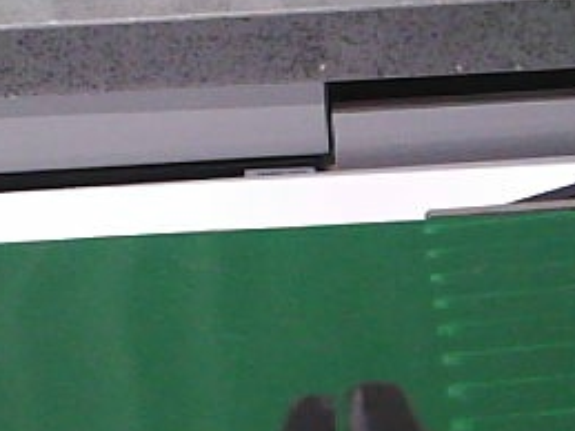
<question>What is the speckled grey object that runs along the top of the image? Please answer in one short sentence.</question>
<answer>It appears to be a slab or ledge with a speckled, stone-like surface.</answer>
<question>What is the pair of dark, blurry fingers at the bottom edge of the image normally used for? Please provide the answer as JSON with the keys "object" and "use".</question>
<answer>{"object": "gripper fingers", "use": "grasping and holding objects"}</answer>
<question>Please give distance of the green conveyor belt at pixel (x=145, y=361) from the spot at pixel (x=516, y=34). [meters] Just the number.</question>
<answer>0.294</answer>
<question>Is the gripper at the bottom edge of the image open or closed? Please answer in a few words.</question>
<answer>Nearly closed, with a narrow gap.</answer>
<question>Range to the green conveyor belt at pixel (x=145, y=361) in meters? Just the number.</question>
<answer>0.333</answer>
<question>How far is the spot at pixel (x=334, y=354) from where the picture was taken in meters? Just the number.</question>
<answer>0.326</answer>
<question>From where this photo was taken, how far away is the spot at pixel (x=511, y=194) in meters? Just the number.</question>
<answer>0.547</answer>
